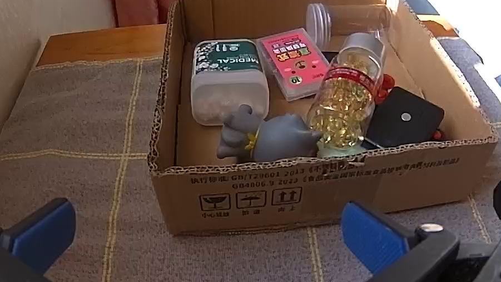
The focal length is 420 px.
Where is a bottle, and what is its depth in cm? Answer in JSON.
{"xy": [341, 110], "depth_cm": 29.8}
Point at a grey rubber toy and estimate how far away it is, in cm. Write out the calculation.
Location: (248, 138)
Edges: (222, 129), (317, 147)
Apparent size = √((317 - 222)² + (147 - 129)²) = 97 px
Actual size ≈ 7.0 cm
Distance = focal length · actual size / apparent size = 420 · 7.0 / 97 = 30.3 cm
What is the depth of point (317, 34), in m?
0.41
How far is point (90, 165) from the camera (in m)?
0.36
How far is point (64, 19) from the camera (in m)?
0.64
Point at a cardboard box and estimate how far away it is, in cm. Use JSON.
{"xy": [202, 193], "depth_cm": 26.4}
